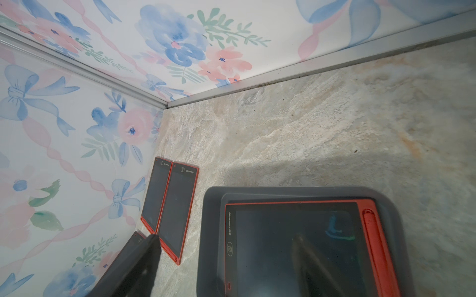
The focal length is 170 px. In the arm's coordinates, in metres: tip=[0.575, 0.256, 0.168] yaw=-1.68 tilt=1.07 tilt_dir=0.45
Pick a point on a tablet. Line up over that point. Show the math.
Tablet: pixel (310, 248)
Going straight down, the gripper lands at: (321, 231)
Error right in the image ≈ 0.040 m (measured parallel to the ground, though from here the point appears left of the landing spot)
Error up in the image ≈ 0.000 m
Image right, in the arm's axes = (cos(yaw), sin(yaw)) = (cos(-1.68), sin(-1.68)) = (-0.109, -0.994)
Image up, in the arm's axes = (-sin(yaw), cos(yaw)) = (0.994, -0.109)
Move = error right · image right + error up · image up = 0.040 · (-0.109, -0.994) + 0.000 · (0.994, -0.109) = (-0.004, -0.040) m
Goal = tip + move = (0.575, 0.256) + (-0.004, -0.040) = (0.571, 0.216) m
Distance to move = √((-0.004)² + (-0.040)²) = 0.040 m
Lined up already (within 0.02 m)? 0.040 ≥ 0.02, so no
